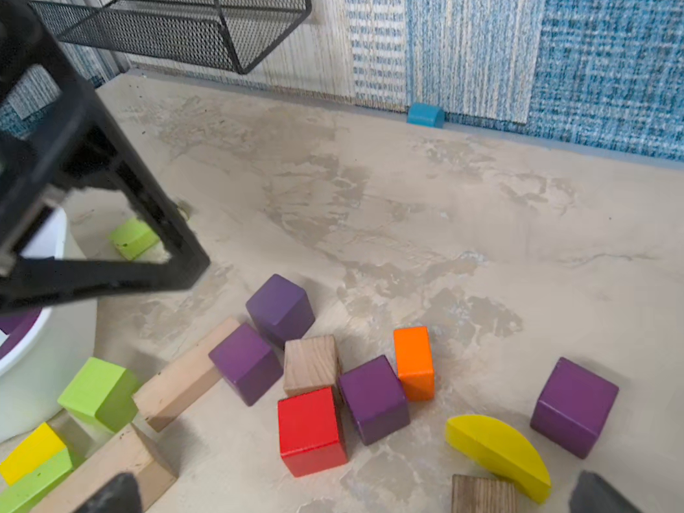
The physical width of the red cube comes out to 1.3 in.
Looking through the camera, the red cube is about 8.8 in away.
